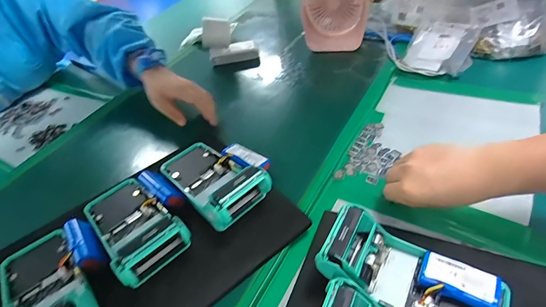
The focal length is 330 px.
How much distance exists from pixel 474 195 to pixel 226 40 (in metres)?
0.563

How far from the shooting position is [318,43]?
728mm

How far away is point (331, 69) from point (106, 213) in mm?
484

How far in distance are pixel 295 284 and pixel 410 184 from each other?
0.165m

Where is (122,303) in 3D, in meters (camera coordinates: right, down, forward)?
(-0.162, 0.161, 0.363)

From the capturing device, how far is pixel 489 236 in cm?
38.4

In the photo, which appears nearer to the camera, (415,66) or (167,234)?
(167,234)

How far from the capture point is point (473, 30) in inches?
26.22

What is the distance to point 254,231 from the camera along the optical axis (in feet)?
1.357

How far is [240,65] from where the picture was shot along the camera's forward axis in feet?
2.445

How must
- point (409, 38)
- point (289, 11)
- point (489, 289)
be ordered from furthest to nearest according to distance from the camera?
point (289, 11) > point (409, 38) > point (489, 289)

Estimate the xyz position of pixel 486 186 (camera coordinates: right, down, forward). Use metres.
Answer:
(0.213, 0.033, 0.331)

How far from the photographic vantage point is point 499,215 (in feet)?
1.334

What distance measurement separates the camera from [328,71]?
2.217ft

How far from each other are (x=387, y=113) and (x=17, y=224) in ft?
2.550

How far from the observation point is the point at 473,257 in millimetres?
363

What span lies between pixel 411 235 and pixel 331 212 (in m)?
0.098

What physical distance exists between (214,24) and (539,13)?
63.5 centimetres

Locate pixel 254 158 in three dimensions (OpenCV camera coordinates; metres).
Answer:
(-0.027, 0.006, 0.479)

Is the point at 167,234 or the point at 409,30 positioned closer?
the point at 167,234

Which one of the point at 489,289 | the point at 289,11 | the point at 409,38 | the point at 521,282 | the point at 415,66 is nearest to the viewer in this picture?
the point at 489,289

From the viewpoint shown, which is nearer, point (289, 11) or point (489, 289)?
point (489, 289)

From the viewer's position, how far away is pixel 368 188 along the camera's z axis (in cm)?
46.0
